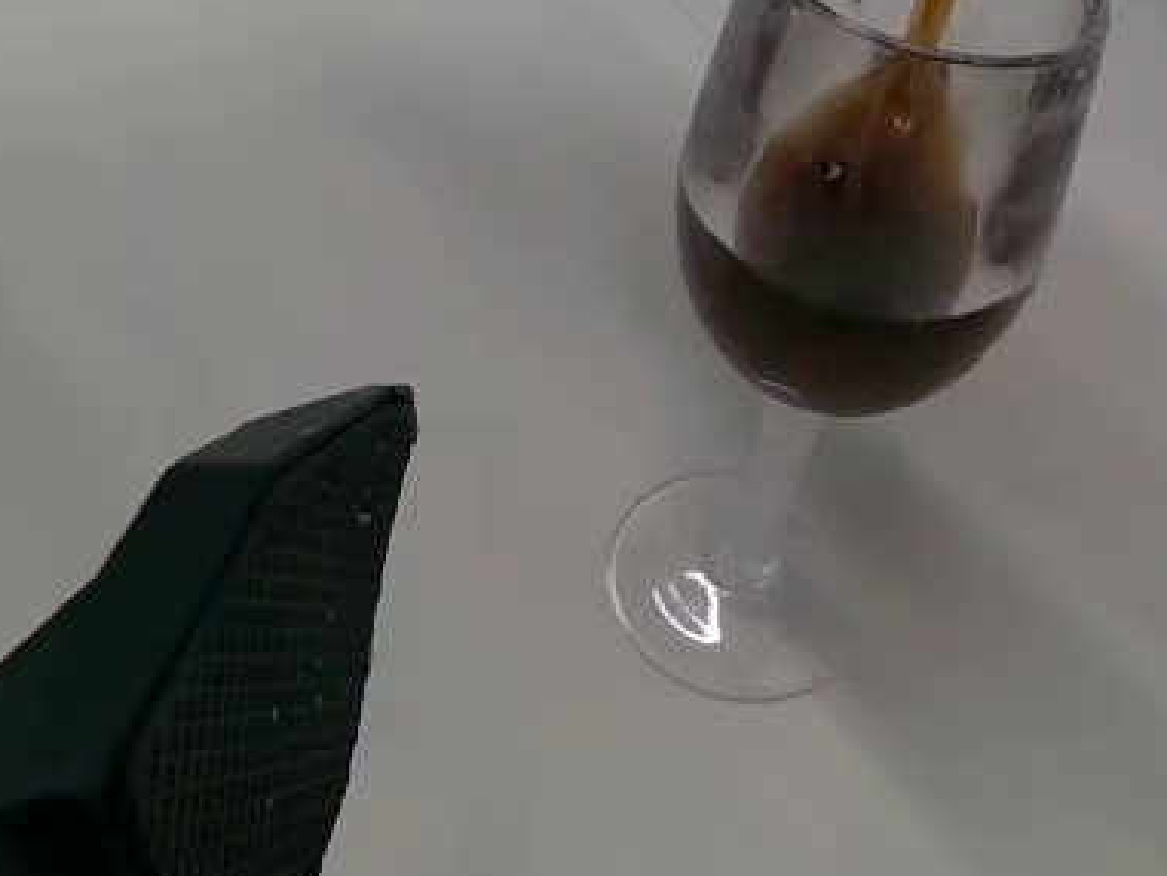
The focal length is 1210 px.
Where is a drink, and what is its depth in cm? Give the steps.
Pixel: (831, 362)
Endpoints: (686, 286), (976, 363)
Size in the image = √((976 − 686)² + (363 − 286)²) = 300 px
Real size ≈ 5.5 cm
Distance from the camera = focal length × real size ÷ size in the image = 1210 × 5.5 ÷ 300 = 22.2 cm
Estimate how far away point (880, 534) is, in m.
0.32
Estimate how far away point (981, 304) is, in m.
0.21
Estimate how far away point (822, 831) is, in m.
0.26
